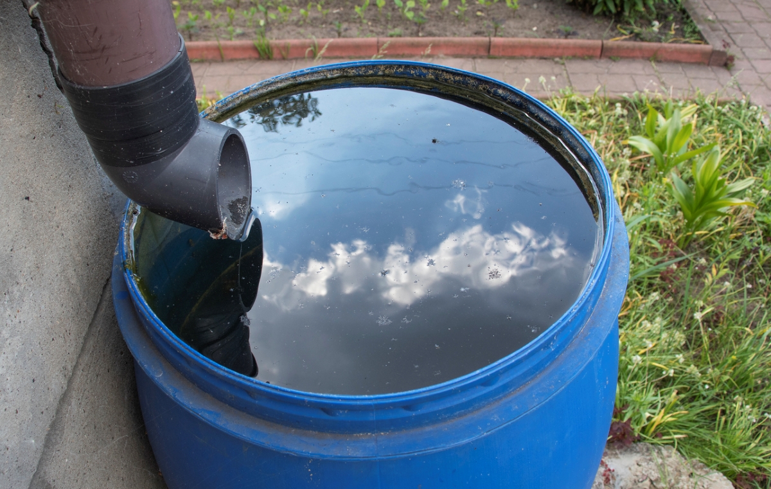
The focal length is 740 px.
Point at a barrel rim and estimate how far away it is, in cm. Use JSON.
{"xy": [423, 396], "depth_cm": 66.4}
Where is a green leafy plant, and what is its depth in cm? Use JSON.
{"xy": [706, 195], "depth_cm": 128.1}
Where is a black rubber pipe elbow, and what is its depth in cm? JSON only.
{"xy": [167, 149], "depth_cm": 72.9}
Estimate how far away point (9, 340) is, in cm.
75.0
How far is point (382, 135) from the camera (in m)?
1.000
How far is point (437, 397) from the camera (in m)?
0.671
